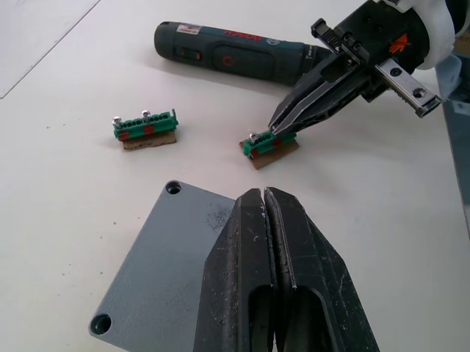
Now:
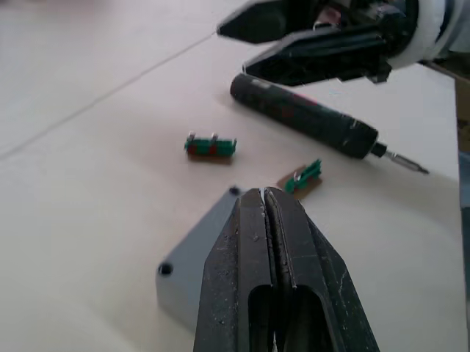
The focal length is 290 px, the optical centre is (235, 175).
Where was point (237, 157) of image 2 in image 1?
[182, 130]
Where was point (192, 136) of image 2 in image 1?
[118, 120]
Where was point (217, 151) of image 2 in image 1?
[155, 130]
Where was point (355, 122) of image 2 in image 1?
[311, 48]
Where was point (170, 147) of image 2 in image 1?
[96, 140]
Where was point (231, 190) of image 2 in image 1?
[168, 186]
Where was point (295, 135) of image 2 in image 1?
[245, 82]
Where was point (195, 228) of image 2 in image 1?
[131, 256]
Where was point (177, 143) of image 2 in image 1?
[104, 132]
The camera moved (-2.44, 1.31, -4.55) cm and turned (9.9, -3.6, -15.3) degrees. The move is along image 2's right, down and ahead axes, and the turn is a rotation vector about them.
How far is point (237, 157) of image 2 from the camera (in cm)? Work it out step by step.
Same point in image 1: (182, 130)
Lens distortion: small
Corrected for the turn = (182, 130) rotated by (-9.9, 3.6, 15.3) degrees = (208, 170)
Disparity in x = 208 − 237 = -29 px
Pixels from centre = 208 − 235 = -27 px
Depth = (focal length × move right − pixels from centre × move ahead) / disparity = (290 × (-2.44) − (-27) × (-4.55)) / (-29) = (-707.6 − 122.85) / (-29) = -830.45 / (-29) = 28.6 cm
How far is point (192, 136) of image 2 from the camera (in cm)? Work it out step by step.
Same point in image 1: (118, 120)
Lens distortion: small
Corrected for the turn = (118, 120) rotated by (-9.9, 3.6, 15.3) degrees = (152, 146)
Disparity in x = 152 − 192 = -40 px
Pixels from centre = 152 − 235 = -83 px
Depth = (focal length × move right − pixels from centre × move ahead) / disparity = (290 × (-2.44) − (-83) × (-4.55)) / (-40) = (-707.6 − 377.65) / (-40) = -1085.25 / (-40) = 27.1 cm
